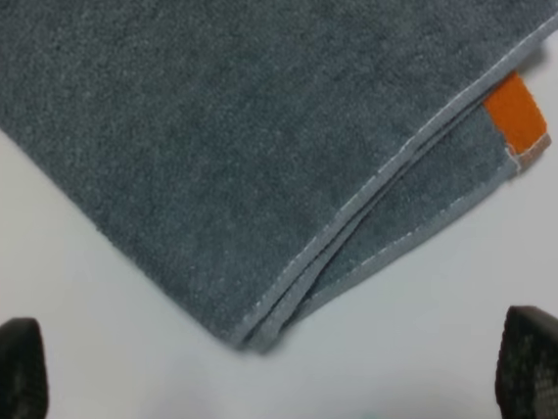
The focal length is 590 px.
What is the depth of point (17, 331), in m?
0.109
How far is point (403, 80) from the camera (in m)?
0.228
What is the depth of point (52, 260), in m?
0.240
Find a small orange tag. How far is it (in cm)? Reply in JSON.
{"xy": [516, 116], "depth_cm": 23.5}
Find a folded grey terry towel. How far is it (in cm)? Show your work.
Position in the image: (233, 135)
Edge pixels: (33, 160), (534, 160)
Size in the image = 534 − 33 = 501 px
Real size ≈ 19.7 cm
Distance from the camera = focal length × real size ÷ size in the image = 590 × 19.7 ÷ 501 = 23.2 cm
